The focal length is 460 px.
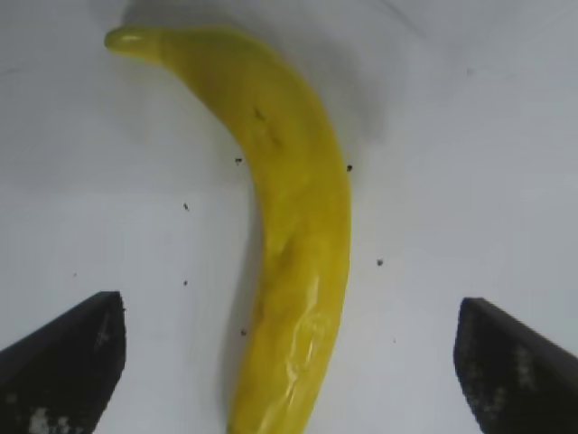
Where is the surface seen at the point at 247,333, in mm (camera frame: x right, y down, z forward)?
(-19, 55, 203)

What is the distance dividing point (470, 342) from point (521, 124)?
130mm

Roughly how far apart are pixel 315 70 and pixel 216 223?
0.254ft

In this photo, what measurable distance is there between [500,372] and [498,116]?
138 mm

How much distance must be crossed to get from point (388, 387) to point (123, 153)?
0.507 feet

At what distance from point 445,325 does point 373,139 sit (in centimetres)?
9.0

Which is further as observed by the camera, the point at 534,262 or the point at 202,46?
the point at 534,262

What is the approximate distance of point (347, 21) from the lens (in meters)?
0.196

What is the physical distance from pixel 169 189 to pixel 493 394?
14.2 cm

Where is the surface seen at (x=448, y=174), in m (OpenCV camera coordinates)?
(0.069, -0.015, 0.206)

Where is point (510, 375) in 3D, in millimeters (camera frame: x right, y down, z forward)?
(45, 35, 97)

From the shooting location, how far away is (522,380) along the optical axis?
3.64 inches

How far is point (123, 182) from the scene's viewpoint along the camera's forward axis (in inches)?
7.61

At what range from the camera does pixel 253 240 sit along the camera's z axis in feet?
0.657

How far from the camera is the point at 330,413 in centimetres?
20.9

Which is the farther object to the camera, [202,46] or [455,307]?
[455,307]

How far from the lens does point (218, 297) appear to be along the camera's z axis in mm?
200

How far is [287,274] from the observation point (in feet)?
0.535

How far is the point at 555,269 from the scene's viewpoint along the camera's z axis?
213 mm

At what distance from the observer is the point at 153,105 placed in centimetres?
19.2
